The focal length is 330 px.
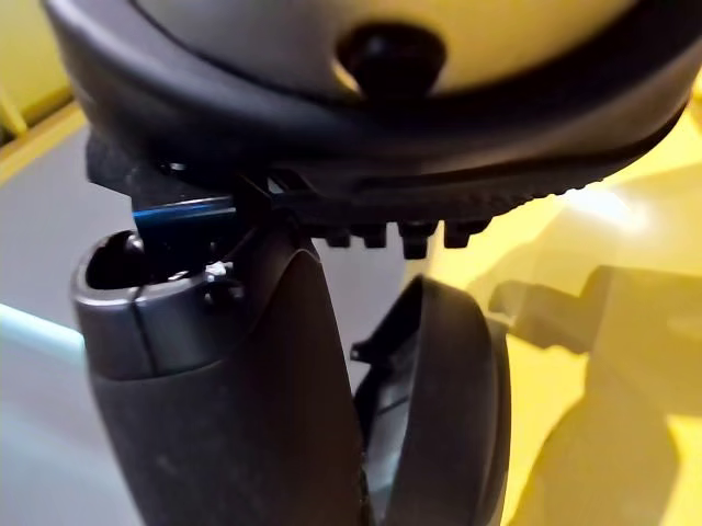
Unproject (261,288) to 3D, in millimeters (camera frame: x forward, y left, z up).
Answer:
(58, 17, -4)

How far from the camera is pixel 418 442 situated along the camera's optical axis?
118mm

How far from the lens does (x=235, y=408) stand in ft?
0.178

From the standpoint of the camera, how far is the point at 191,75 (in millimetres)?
54

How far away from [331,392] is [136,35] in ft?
0.242

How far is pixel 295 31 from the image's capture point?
49mm

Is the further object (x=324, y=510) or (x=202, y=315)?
(x=324, y=510)

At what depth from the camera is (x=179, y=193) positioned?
2.49 inches

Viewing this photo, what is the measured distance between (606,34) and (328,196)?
0.054 m

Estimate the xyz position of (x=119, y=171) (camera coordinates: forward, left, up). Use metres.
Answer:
(0.068, 0.049, 0.020)

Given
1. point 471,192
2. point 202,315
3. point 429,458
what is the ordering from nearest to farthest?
point 202,315, point 471,192, point 429,458

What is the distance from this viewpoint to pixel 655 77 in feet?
0.182

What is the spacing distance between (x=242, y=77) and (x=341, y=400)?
0.224 feet

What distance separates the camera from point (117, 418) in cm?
5.3

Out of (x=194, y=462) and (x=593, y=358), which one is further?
(x=593, y=358)

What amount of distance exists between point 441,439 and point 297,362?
8.3cm

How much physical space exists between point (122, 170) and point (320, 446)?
0.070 meters

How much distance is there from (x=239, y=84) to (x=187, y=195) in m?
0.023

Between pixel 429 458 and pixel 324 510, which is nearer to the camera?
pixel 324 510

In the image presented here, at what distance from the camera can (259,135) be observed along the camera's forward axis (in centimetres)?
5.6

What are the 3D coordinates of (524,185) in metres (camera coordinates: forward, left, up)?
(0.074, -0.037, 0.018)

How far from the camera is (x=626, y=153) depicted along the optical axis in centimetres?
7.0

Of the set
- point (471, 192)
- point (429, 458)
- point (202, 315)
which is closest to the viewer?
point (202, 315)
